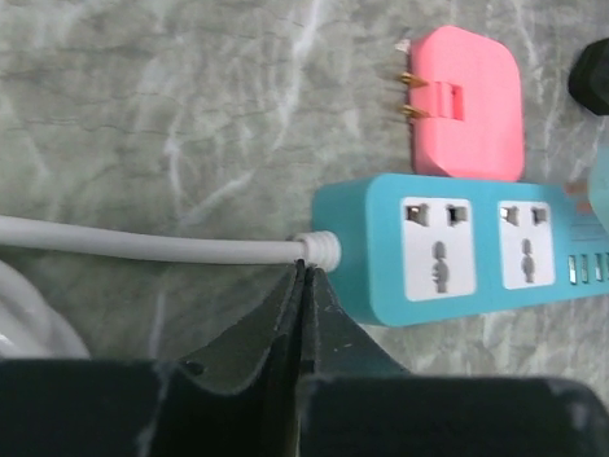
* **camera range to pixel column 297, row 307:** 10.9 centimetres
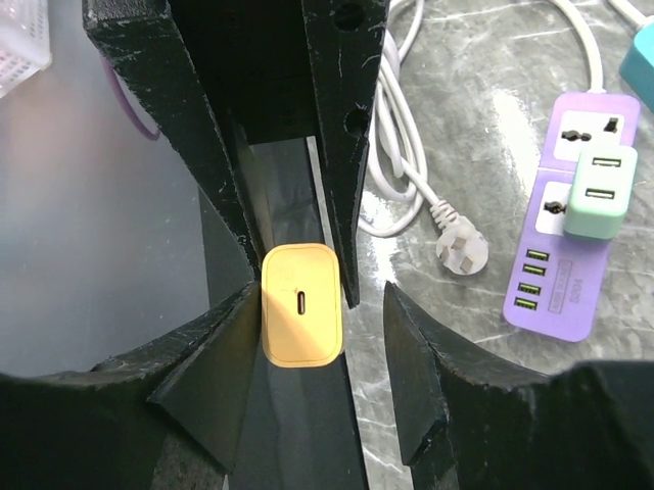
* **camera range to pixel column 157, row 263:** 40.4 centimetres
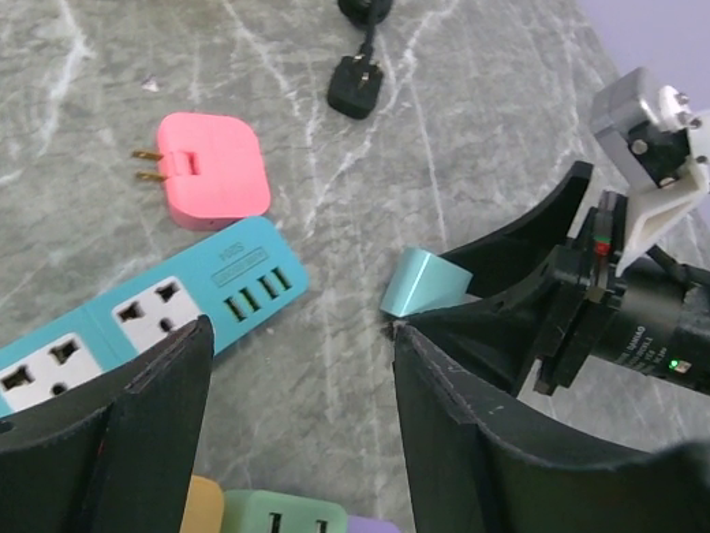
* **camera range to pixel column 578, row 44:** 65.0 centimetres
